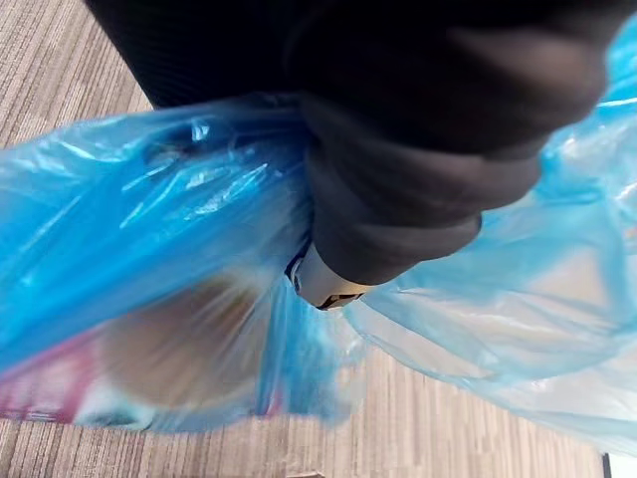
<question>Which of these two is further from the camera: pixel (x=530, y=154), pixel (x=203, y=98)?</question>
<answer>The more distant is pixel (x=203, y=98).</answer>
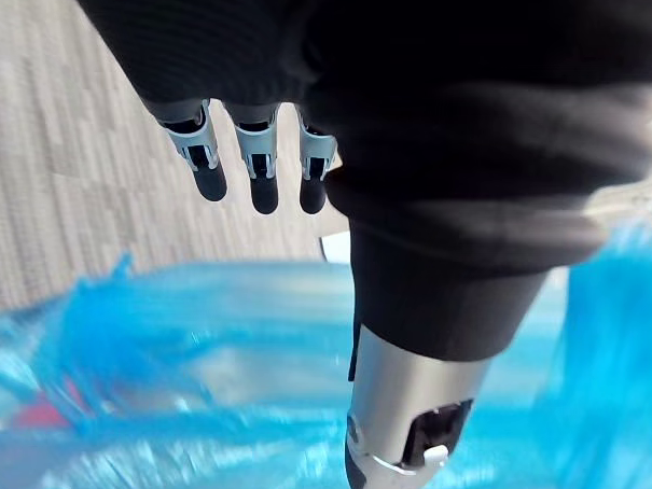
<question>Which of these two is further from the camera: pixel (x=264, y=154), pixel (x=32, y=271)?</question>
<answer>The more distant is pixel (x=32, y=271).</answer>
